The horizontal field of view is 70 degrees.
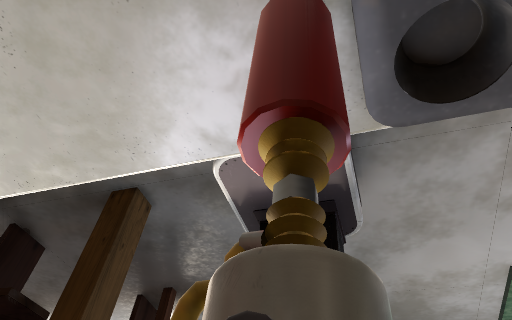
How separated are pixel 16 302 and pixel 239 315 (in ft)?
6.91

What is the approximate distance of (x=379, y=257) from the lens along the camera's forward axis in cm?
201.2

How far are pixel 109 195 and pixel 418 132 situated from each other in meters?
1.45

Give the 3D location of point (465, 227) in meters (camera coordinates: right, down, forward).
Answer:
(1.011, 0.326, 1.778)

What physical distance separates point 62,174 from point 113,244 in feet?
4.18

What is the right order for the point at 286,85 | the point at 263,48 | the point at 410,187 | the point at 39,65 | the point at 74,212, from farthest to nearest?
the point at 74,212, the point at 410,187, the point at 39,65, the point at 263,48, the point at 286,85

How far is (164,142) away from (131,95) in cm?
5.3

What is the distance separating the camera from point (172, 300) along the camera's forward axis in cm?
241.3

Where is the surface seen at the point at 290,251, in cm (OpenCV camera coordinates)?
(0.7, 1.7, 7.0)

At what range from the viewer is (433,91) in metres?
0.25

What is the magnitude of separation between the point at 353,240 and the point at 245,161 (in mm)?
1916

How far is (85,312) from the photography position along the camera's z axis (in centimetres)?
133.2

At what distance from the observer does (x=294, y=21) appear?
150 mm

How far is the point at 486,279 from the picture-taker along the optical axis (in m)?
2.08

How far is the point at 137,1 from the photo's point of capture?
247mm

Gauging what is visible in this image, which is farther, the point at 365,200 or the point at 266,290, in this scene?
the point at 365,200

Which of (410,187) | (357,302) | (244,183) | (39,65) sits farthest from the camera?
(410,187)

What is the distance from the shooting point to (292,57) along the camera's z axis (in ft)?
0.42

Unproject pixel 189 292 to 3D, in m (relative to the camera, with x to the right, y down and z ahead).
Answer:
(-0.016, 0.032, 0.090)

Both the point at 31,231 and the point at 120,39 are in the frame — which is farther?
the point at 31,231

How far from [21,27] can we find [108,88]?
0.07 metres

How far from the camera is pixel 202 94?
294mm

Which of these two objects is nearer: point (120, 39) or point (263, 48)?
point (263, 48)
